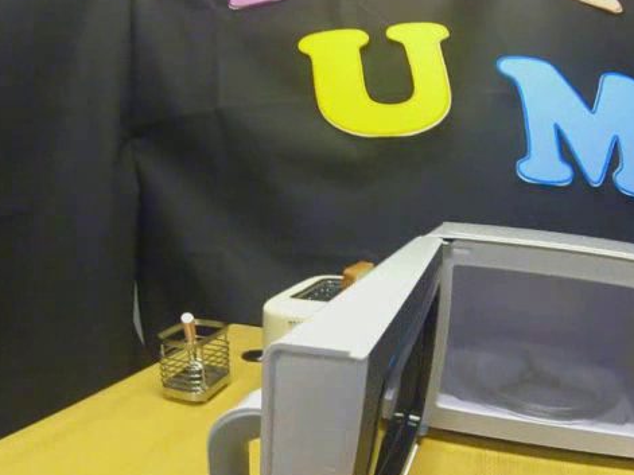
Q1. i need the depth for pixel (4, 299)
Report lengths in cm. Format: JSON
A1. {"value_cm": 66.9}

Q2. Give me the depth of pixel (240, 241). Report lengths in cm. Format: JSON
A2. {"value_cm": 97.4}

Q3. If I'm looking through this camera, how far away is pixel (27, 312)? Report lengths in cm. Format: JSON
A3. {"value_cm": 71.2}

Q4. Does pixel (370, 180) lie beyond 40 cm of the camera? Format: JSON
A4. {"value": true}

Q5. Is pixel (229, 162) or is pixel (483, 159) the farther one from the camera? Format: JSON
A5. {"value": "pixel (229, 162)"}

Q6. Depth to pixel (362, 98), please. Report lengths in cm. Format: JSON
A6. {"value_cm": 88.8}

